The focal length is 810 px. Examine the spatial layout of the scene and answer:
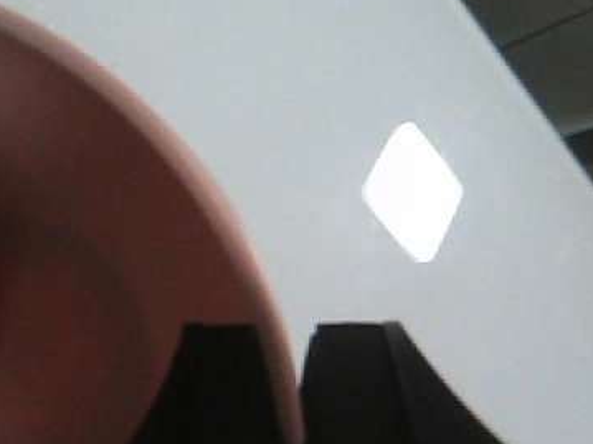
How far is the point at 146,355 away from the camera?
158 mm

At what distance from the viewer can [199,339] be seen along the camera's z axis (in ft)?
0.347

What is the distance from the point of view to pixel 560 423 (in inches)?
22.28

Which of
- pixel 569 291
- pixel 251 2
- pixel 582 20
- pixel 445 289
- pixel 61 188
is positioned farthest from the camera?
pixel 582 20

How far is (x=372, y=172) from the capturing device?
18.80 inches

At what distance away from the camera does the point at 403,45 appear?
1.706 ft

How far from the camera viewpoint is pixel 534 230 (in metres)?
0.590

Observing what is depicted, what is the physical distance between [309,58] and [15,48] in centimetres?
19.0

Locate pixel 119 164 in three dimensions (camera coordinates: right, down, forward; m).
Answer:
(-0.032, -0.011, 0.148)

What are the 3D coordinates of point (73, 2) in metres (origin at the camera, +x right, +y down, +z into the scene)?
(-0.099, -0.097, 0.354)

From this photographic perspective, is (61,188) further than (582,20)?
No

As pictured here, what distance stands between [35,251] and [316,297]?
0.277 meters

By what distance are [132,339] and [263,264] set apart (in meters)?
0.248

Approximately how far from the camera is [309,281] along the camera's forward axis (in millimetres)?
426

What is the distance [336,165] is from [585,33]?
0.638m

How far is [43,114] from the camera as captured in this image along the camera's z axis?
0.460ft

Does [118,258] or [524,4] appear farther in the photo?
[524,4]

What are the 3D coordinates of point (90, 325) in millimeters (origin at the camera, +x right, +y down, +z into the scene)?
(-40, 20, 160)

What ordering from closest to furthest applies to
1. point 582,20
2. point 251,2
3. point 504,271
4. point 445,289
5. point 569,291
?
point 251,2
point 445,289
point 504,271
point 569,291
point 582,20

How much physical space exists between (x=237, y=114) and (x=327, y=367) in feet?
1.053

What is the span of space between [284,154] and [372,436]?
0.347 metres

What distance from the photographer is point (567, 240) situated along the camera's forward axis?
61.9 centimetres

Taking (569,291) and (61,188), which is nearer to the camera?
(61,188)
